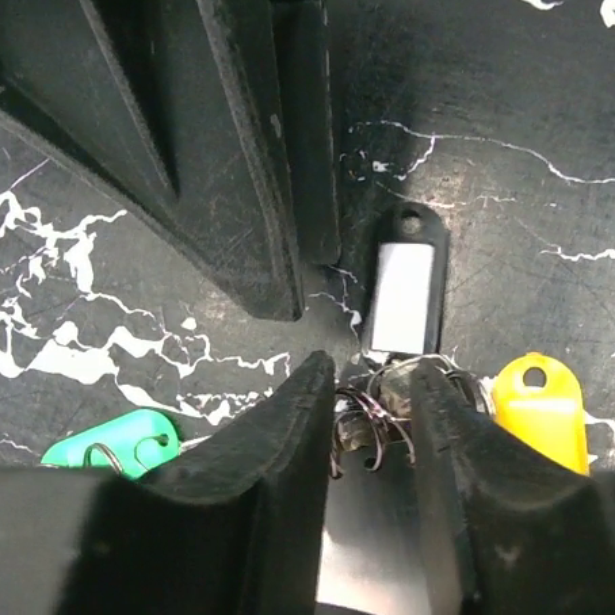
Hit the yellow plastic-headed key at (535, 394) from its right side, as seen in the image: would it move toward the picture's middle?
yes
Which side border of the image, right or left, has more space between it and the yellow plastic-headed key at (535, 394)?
left
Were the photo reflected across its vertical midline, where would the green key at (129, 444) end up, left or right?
right
